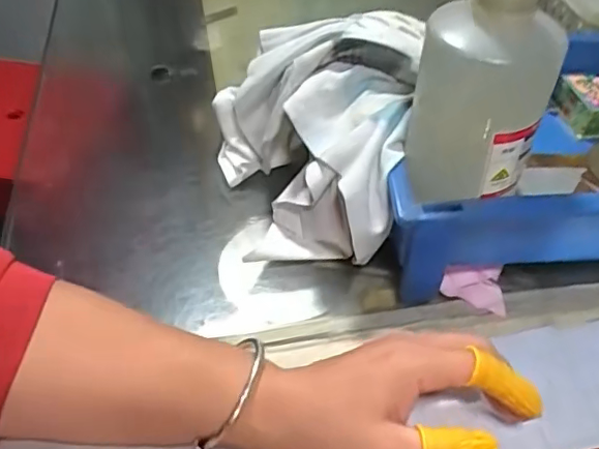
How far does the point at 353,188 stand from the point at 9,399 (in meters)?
0.209

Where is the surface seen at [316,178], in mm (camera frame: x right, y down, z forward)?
(11, -30, 381)

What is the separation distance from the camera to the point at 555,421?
12.78 inches

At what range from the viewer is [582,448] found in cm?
31.5

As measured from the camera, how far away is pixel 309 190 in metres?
0.387

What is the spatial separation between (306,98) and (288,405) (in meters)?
0.198

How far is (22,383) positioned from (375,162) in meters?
0.218

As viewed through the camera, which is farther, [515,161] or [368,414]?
[515,161]

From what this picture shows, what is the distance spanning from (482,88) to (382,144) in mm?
65

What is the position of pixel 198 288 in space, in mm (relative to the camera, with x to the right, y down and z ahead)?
(-67, 42, 395)

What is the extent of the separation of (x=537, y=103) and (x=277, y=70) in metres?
0.185

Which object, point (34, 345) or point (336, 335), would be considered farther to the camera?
point (336, 335)

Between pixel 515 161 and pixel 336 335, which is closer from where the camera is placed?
pixel 515 161

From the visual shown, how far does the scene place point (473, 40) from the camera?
30.9 centimetres

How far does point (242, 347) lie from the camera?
316mm

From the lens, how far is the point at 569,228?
344mm

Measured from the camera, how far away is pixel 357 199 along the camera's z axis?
0.343 m

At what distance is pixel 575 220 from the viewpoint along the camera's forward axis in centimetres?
33.9

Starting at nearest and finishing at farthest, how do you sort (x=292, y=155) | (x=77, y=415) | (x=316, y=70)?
(x=77, y=415) < (x=316, y=70) < (x=292, y=155)

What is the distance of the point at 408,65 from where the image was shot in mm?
377

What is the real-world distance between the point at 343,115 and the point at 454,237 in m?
0.113

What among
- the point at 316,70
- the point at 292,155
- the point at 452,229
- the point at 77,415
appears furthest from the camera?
the point at 292,155

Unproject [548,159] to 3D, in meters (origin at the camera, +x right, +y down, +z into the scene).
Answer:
(0.189, -0.049, 0.444)
